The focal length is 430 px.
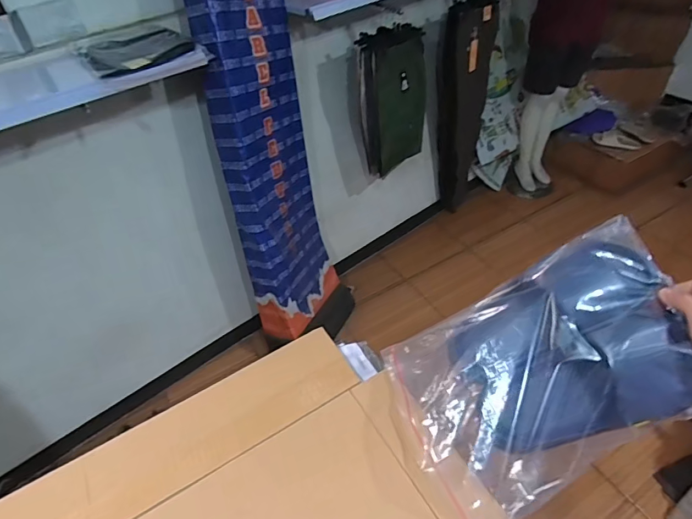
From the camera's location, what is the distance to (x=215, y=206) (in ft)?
5.557

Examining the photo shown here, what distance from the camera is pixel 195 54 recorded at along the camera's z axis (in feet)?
3.808

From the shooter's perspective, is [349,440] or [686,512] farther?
[686,512]

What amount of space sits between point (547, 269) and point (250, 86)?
112.6 centimetres

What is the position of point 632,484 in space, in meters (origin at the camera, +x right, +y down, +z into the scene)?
(0.919, 0.721, 1.379)

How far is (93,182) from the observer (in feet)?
4.772

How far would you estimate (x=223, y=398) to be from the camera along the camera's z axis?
659 millimetres

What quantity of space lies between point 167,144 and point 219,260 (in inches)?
19.46

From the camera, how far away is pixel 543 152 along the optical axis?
8.247ft

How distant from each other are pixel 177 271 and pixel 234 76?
2.695 feet

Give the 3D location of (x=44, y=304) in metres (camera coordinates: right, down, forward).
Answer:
(-1.069, 0.161, 1.523)

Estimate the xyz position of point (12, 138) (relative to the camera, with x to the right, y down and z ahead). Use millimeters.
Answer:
(-965, -349, 1244)

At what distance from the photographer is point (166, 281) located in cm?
173.3

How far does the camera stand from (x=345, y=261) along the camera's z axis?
2.131 m

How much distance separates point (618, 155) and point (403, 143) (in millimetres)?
1393

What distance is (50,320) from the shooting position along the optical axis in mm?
1550

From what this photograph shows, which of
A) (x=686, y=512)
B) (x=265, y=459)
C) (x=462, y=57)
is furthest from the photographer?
(x=462, y=57)

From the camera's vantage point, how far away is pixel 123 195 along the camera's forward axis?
152.8cm

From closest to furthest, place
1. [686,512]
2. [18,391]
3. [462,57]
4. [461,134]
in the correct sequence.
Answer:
[686,512], [18,391], [462,57], [461,134]

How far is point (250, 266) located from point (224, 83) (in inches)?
24.56

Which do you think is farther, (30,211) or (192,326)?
(192,326)

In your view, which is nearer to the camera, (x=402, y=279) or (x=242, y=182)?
(x=242, y=182)

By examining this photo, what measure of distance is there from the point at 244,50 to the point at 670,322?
126.4 centimetres
